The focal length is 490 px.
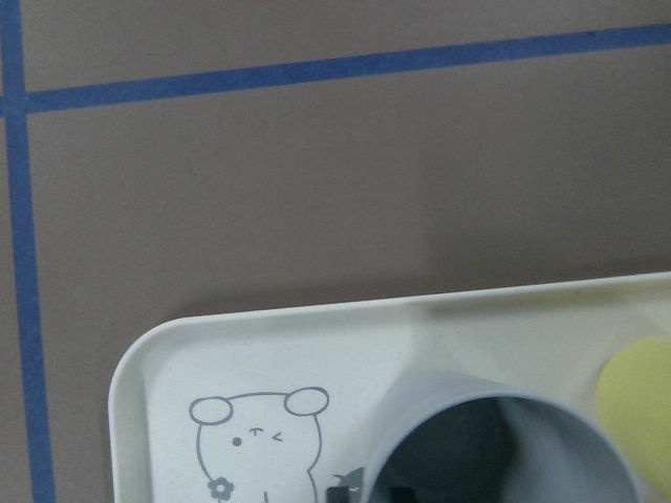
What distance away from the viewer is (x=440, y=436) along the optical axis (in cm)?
20.8

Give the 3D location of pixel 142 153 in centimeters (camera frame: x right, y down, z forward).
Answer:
(-8.7, -4.6, 22.0)

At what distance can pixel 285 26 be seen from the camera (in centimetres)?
22.4

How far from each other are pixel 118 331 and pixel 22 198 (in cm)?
7.4

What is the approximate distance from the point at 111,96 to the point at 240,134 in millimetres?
61

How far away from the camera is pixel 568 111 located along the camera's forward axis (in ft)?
0.731

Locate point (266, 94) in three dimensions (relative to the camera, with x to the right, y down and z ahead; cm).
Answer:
(-3.2, -7.3, 22.2)

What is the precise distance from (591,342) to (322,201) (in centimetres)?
13.4

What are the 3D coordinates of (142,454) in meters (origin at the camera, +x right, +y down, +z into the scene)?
(-0.083, 0.085, 0.208)

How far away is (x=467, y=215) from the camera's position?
0.720 feet

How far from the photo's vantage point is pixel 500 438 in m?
0.207

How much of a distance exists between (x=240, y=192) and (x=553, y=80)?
15.2 centimetres

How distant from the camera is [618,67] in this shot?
0.224m

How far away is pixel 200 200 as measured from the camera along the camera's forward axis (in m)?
0.219

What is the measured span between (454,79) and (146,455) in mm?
215

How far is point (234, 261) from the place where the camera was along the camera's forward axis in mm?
217

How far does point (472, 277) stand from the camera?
0.218 m

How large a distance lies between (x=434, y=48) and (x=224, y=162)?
10.9cm
